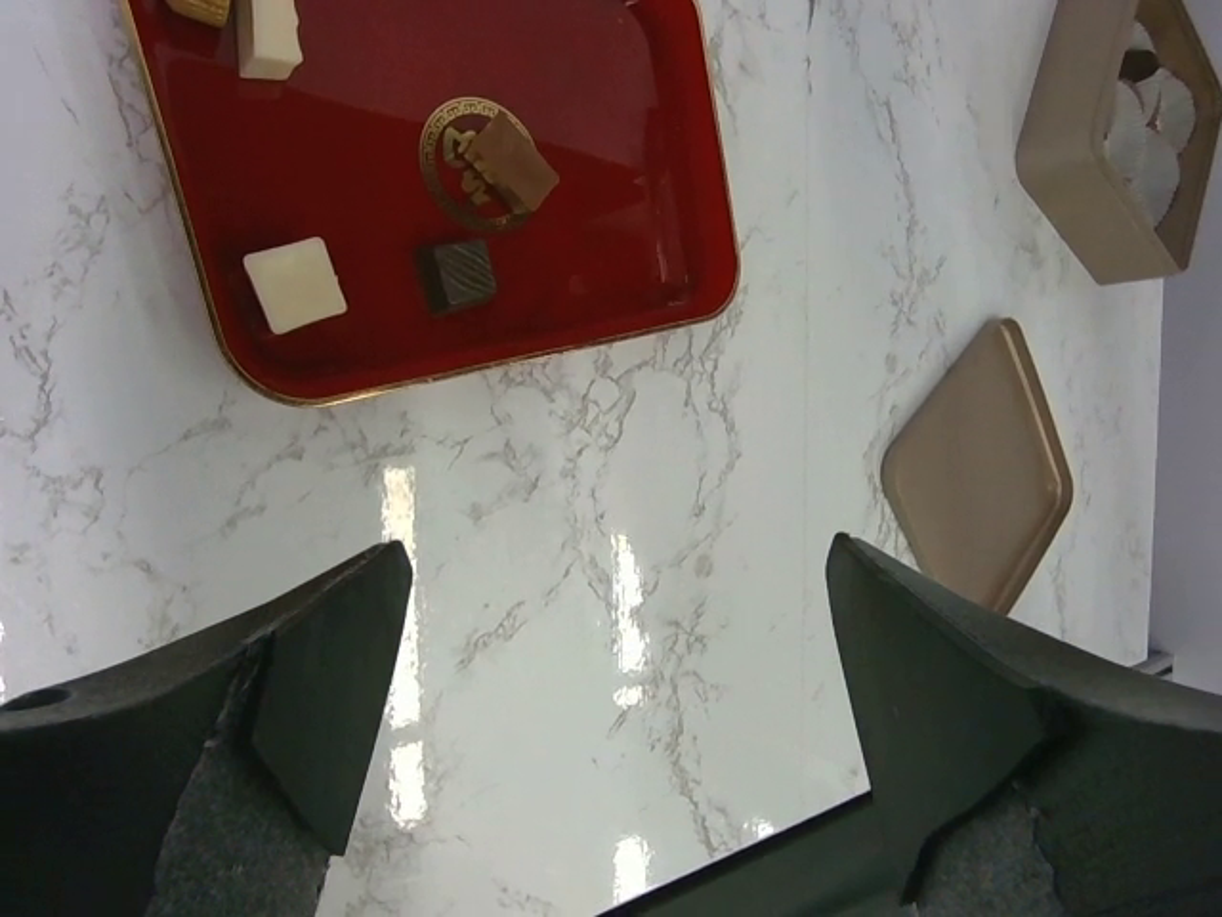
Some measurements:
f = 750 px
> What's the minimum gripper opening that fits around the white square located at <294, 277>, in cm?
approximately 3 centimeters
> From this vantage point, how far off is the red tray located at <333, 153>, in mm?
approximately 278 millimeters
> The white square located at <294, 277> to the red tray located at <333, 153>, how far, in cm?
approximately 6 centimeters
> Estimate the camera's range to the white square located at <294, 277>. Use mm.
approximately 255 millimeters
